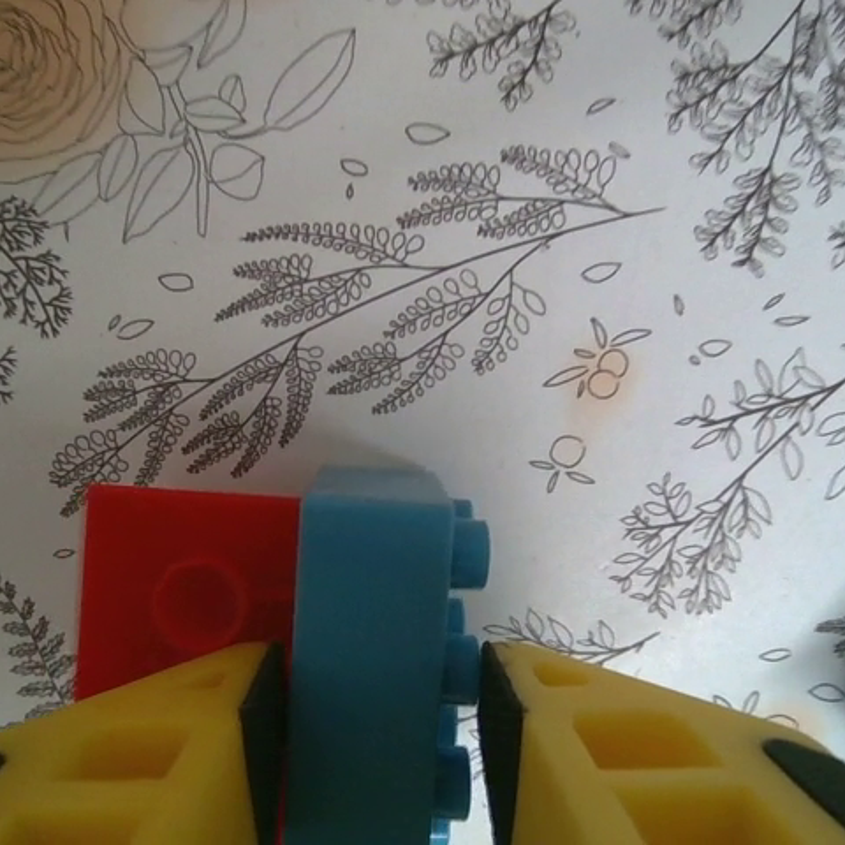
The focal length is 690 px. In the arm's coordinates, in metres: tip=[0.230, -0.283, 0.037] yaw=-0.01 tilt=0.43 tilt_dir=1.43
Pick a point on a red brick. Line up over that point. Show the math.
Red brick: at (178, 590)
Where the gripper would land: (381, 674)
Gap right in the image ≈ -0.028 m
Gap up in the image ≈ 0.011 m
Image right, in the arm's axes = (cos(yaw), sin(yaw)) = (cos(-0.01), sin(-0.01)) = (1.000, -0.010)
Image up, in the arm's axes = (-sin(yaw), cos(yaw)) = (0.010, 1.000)
Move = gap right · image right + gap up · image up = -0.028 · (1.000, -0.010) + 0.011 · (0.010, 1.000) = (-0.028, 0.011) m
New position = tip + move = (0.230, -0.283) + (-0.028, 0.011) = (0.202, -0.272) m
Length of the move = √((-0.028)² + 0.011²) = 0.030 m
Lined up before moving (within 0.02 m)? 0.030 ≥ 0.02, so no
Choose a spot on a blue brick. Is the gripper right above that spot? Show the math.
Blue brick: at (374, 583)
Where the gripper would land: (381, 674)
Gap right in the image ≈ -0.001 m
Gap up in the image ≈ 0.015 m
Image right, in the arm's axes = (cos(yaw), sin(yaw)) = (cos(-0.01), sin(-0.01)) = (1.000, -0.010)
Image up, in the arm's axes = (-sin(yaw), cos(yaw)) = (0.010, 1.000)
Move = gap right · image right + gap up · image up = -0.001 · (1.000, -0.010) + 0.015 · (0.010, 1.000) = (-0.001, 0.015) m
New position = tip + move = (0.230, -0.283) + (-0.001, 0.015) = (0.229, -0.268) m
Length of the move = √((-0.001)² + 0.015²) = 0.015 m
Lined up (within 0.02 m)? 0.015 < 0.02, so yes
